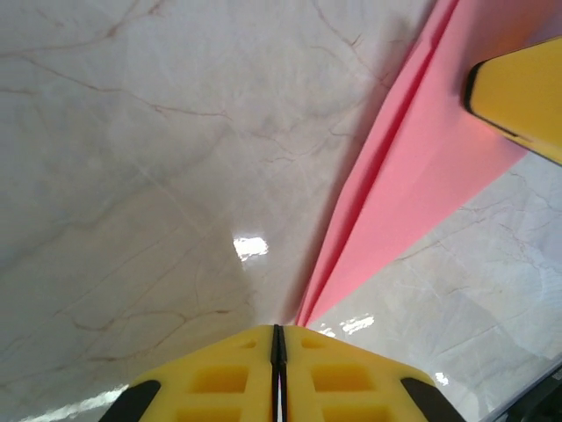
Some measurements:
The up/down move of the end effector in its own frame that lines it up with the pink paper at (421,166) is 35 mm up.
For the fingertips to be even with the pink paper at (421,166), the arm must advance 44 mm.
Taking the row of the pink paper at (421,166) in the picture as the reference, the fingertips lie below it.
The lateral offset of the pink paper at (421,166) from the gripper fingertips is 49 mm right.
